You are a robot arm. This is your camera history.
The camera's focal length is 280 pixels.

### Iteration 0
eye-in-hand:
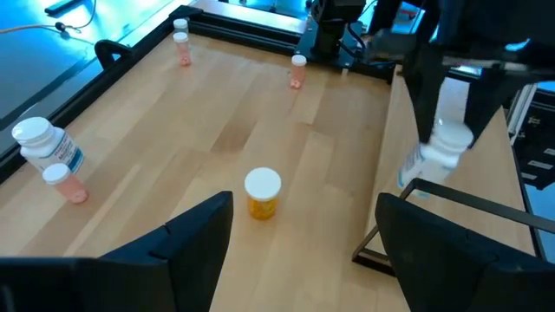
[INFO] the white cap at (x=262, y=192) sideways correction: 0.032 meters to the left

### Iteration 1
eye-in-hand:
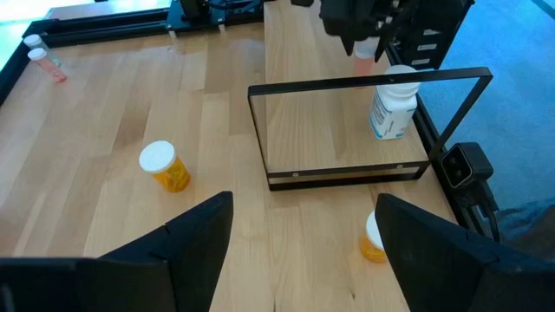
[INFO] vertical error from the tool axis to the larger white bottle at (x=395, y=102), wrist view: 0.008 meters up
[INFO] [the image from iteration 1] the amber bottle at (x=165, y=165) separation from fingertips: 0.275 meters
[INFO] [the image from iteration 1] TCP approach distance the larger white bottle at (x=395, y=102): 0.217 meters
